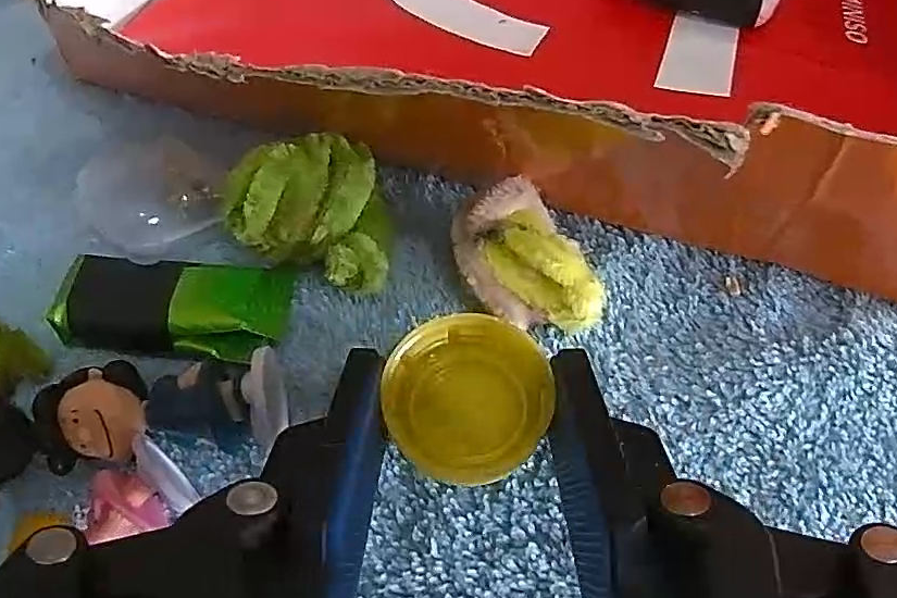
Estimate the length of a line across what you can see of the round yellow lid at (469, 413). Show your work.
Actual span ≈ 3.2 cm
Edge pixels: (460, 314), (477, 486)
Span in pixels = √((477 − 460)² + (486 − 314)²) = 173 px
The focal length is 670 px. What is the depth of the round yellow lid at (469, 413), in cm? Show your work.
Depth = focal length × actual span ÷ span in pixels = 670 × 3.2 ÷ 173 = 12.4 cm
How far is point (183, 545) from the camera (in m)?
0.067
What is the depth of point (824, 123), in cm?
9.0
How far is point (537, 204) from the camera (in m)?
0.139
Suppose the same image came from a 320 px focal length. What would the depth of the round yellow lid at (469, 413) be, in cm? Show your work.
Depth = focal length × actual span ÷ span in pixels = 320 × 3.2 ÷ 173 = 5.9 cm
